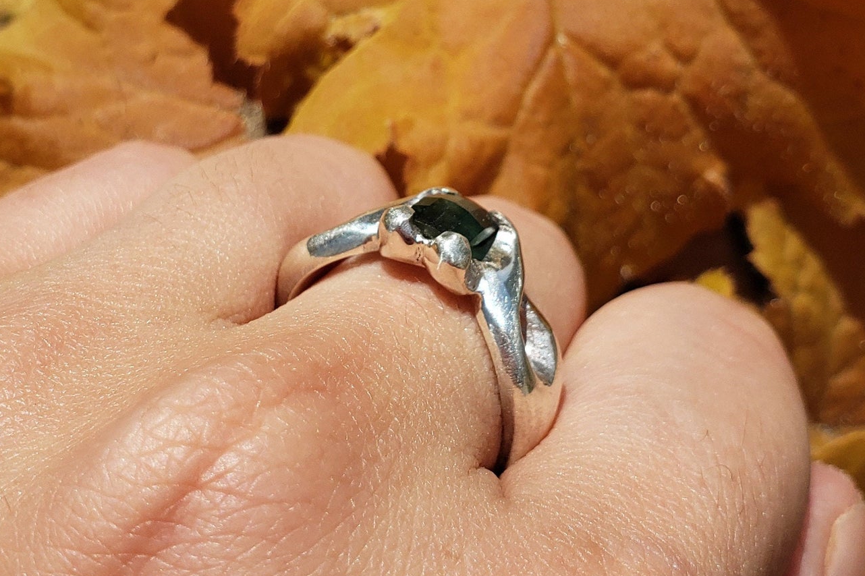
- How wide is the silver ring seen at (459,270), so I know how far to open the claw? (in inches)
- 0.8 inches wide.
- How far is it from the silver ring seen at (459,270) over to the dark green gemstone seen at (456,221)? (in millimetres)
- It's about 4 millimetres.
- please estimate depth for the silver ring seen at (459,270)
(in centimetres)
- The depth is 9.9 centimetres.
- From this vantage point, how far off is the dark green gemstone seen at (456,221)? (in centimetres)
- Roughly 10.0 centimetres from the viewpoint.
